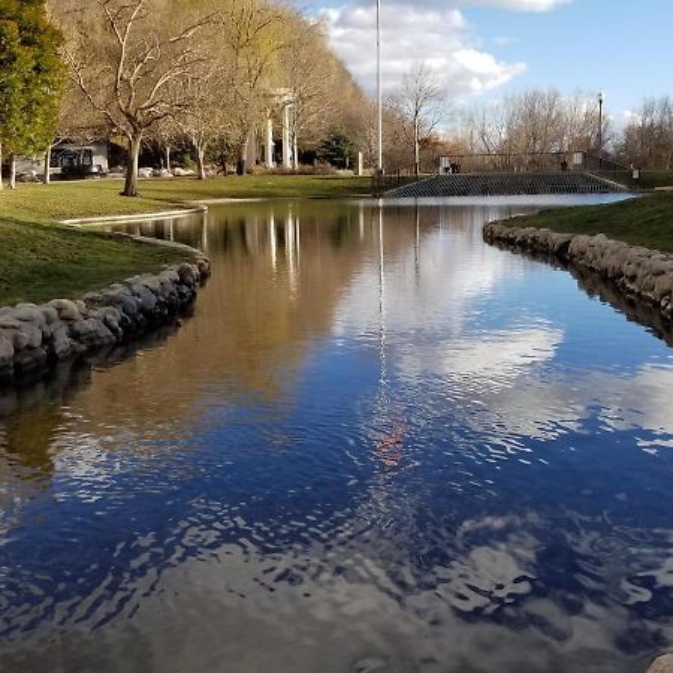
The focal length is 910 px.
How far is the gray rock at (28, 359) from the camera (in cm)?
942.2
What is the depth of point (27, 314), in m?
9.809
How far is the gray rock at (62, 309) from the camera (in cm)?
1043.0
